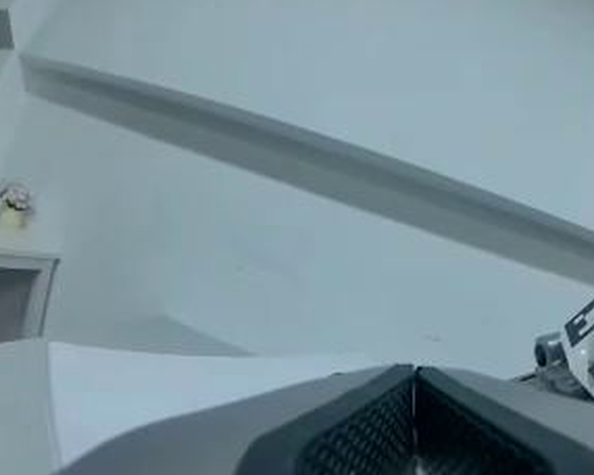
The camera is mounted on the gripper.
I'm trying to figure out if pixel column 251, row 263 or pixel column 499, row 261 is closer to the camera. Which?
pixel column 499, row 261
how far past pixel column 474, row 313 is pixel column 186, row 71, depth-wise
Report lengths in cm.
18
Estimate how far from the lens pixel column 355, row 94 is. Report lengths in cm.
91
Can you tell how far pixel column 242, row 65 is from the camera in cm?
102
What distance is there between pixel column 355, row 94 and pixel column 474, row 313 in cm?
81
